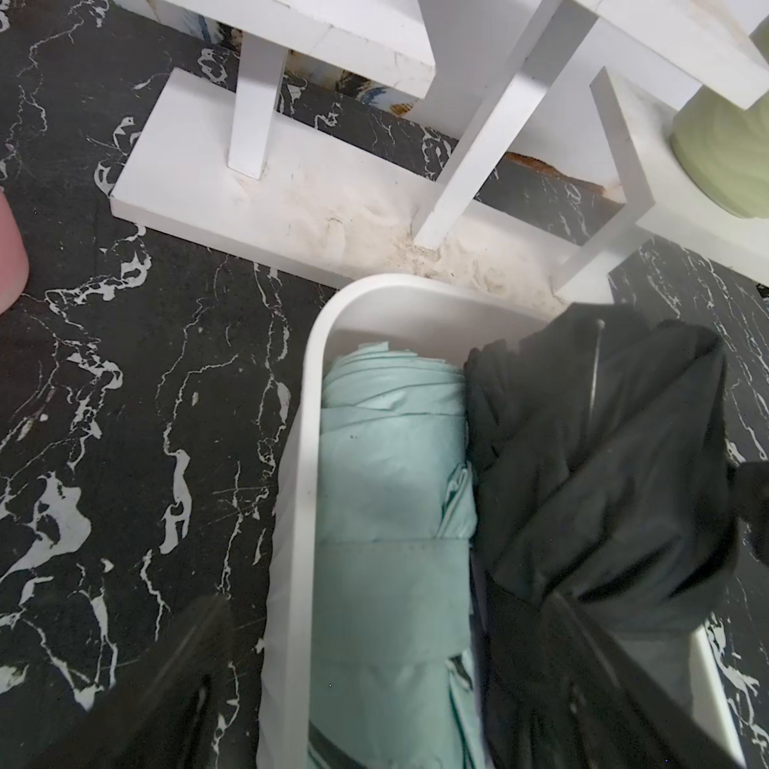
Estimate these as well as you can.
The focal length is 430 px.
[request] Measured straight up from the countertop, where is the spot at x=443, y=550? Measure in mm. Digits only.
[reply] 137
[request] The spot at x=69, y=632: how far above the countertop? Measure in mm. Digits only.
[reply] 0
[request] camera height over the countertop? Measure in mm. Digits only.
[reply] 263
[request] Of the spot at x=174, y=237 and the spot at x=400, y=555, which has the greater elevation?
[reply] spot at x=400, y=555
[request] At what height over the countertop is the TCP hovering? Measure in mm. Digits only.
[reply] 164
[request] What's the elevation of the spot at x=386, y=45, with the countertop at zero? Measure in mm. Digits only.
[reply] 161
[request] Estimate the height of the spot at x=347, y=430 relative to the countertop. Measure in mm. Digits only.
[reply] 137
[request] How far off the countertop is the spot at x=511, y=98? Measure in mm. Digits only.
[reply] 146
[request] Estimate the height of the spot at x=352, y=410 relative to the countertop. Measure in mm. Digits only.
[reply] 138
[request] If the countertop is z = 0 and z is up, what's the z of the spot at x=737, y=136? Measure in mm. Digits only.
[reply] 193
